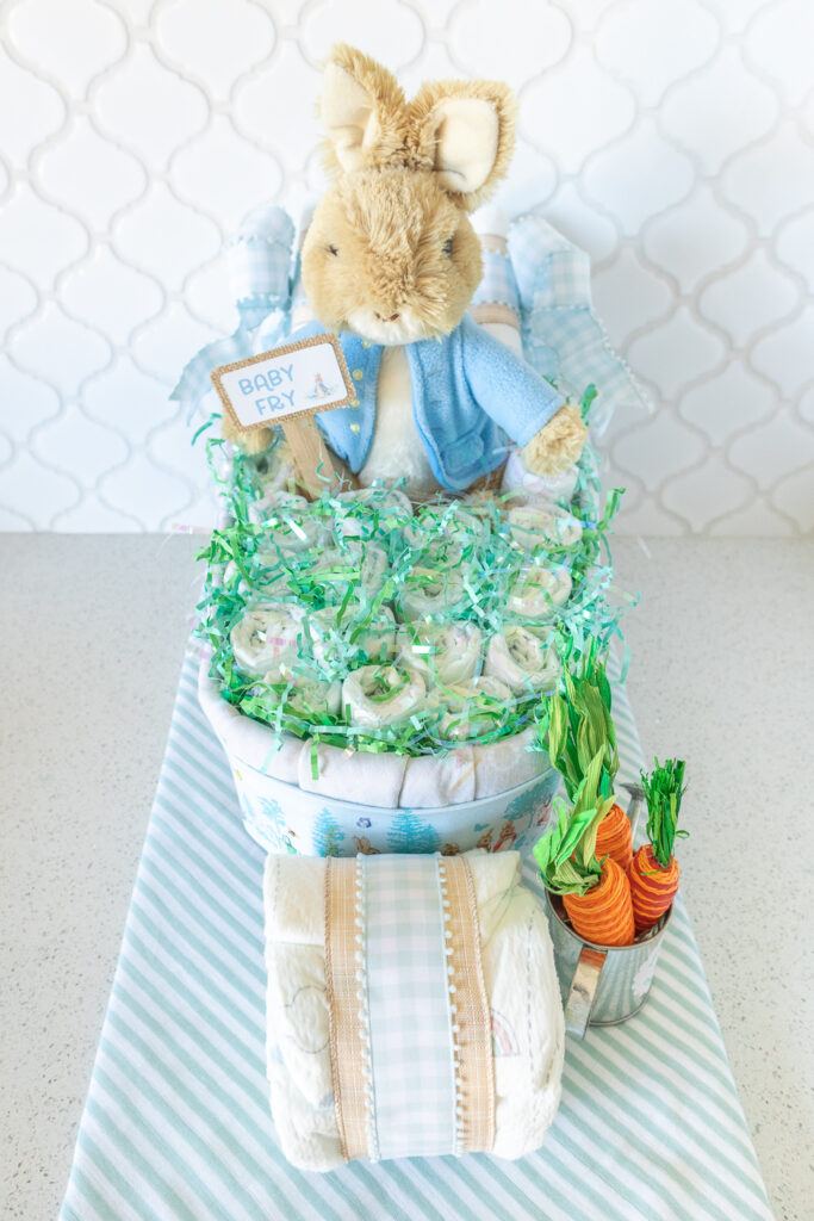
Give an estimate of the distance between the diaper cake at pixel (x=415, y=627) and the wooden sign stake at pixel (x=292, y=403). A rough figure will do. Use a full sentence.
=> Between the diaper cake at pixel (x=415, y=627) and the wooden sign stake at pixel (x=292, y=403), the distance is 6 inches.
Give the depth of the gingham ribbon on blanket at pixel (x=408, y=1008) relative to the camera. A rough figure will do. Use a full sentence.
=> In this image, the depth of the gingham ribbon on blanket at pixel (x=408, y=1008) is roughly 23 inches.
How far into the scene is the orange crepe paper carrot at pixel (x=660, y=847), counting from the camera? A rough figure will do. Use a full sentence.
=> The estimated depth of the orange crepe paper carrot at pixel (x=660, y=847) from the camera is 24 inches.
